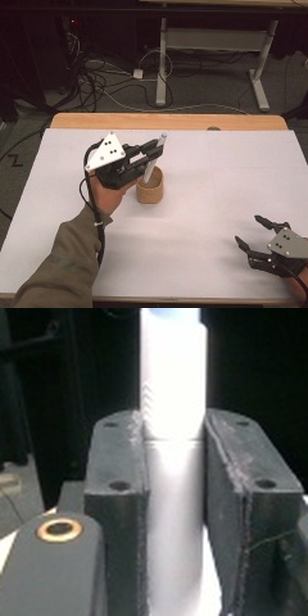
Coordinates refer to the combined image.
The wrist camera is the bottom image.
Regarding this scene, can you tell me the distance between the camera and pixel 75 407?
4.679 ft

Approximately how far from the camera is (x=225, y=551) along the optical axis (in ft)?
0.295

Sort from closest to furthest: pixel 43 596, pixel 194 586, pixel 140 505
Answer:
pixel 43 596
pixel 140 505
pixel 194 586

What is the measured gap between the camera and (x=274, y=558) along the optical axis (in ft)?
0.269

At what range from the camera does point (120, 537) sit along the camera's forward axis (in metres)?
0.080

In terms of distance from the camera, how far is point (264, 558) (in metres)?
0.082

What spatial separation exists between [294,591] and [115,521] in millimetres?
30

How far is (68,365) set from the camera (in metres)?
1.389

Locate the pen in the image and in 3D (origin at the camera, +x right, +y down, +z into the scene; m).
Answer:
[171, 442], at (0.003, -0.004, 0.098)

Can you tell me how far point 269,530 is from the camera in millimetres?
80

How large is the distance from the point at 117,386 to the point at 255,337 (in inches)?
18.59

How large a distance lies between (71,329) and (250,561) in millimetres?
1347

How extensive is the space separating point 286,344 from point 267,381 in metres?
0.091

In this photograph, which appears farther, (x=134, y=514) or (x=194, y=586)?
(x=194, y=586)

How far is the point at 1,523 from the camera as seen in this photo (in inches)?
78.05

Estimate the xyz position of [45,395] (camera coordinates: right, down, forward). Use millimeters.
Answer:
(-297, -181, 1392)

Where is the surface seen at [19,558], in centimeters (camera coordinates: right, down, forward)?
(-1.8, 1.3, 6.6)

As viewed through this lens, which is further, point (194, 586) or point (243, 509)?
point (194, 586)
